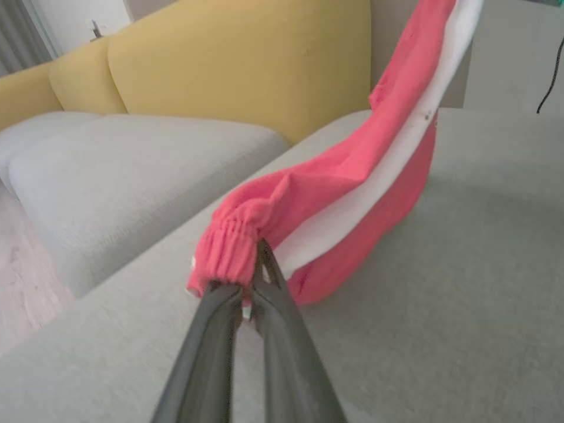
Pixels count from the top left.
Estimate depth: point (71, 60). Answer in a sentence.

The depth is 58.2 in.

Which one is closer to the lens, point (14, 212) or point (481, 241), in this image? Tell me briefly.

Point (481, 241), by the look of it.

How much farther from the camera is point (87, 237) than point (449, 258)? Tell me briefly.

Roughly 8.1 in.

At what distance from the camera does point (87, 268) appear? Tell me briefly.

Somewhere near 17.4 in.

What's the camera depth reading for point (447, 271)? Tell me briefly.

Close to 9.2 in.

Please give distance of point (481, 241) from point (71, 60). Tell me briefly.

Looks like 79.3 in.

what's the real distance point (87, 268) to point (447, 271)
Tell me briefly.

Best guess: 19.8 in.

